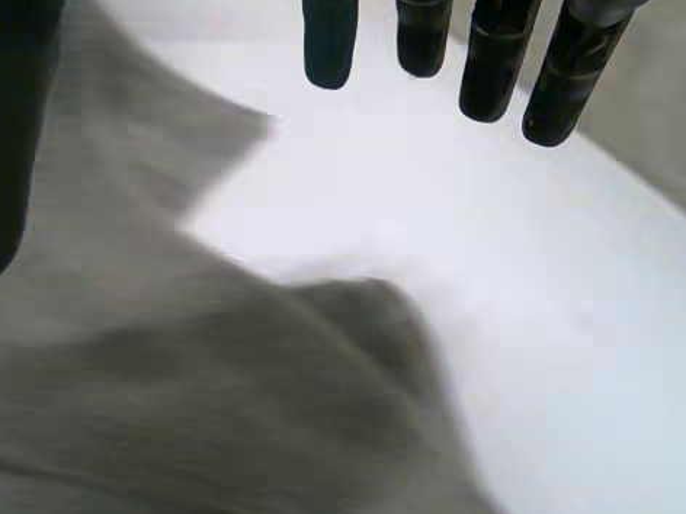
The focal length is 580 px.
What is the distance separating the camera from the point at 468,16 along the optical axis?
2.383 ft

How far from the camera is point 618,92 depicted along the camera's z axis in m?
0.65

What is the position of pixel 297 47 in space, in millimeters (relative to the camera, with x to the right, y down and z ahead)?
(-44, -201, 550)

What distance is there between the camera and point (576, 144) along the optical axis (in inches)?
24.92

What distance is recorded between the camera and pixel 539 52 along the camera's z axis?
68.7cm

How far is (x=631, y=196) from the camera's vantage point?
600mm

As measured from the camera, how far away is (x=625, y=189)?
606 mm

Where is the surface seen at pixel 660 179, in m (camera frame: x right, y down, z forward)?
(0.345, -0.084, 0.643)

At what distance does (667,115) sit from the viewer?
2.050 feet

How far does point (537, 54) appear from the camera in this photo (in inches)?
27.16

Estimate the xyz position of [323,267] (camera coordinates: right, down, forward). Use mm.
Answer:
(-14, 8, 397)

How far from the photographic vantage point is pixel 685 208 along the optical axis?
635mm
